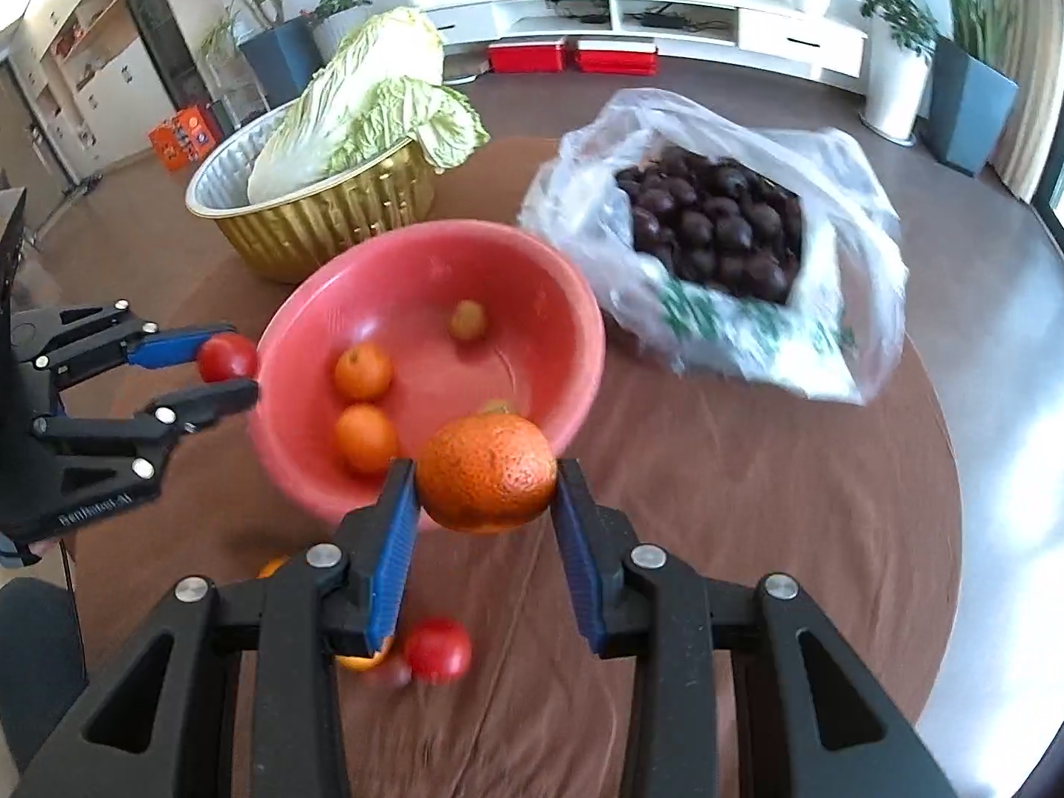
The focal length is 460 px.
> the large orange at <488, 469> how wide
0.035 metres.
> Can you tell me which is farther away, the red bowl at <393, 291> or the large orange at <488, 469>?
The red bowl.
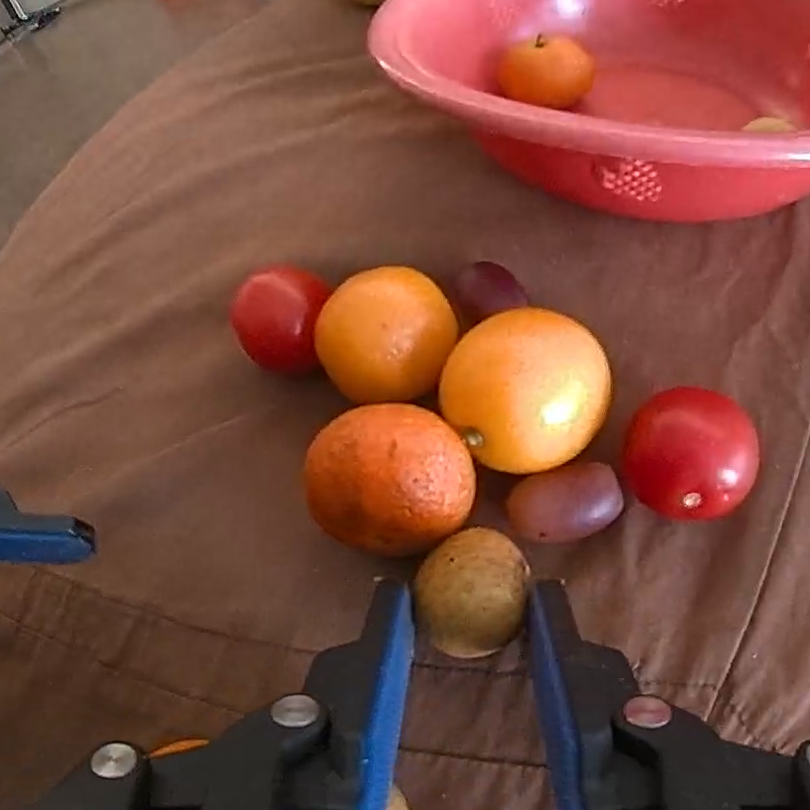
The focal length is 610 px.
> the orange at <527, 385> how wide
0.036 metres.
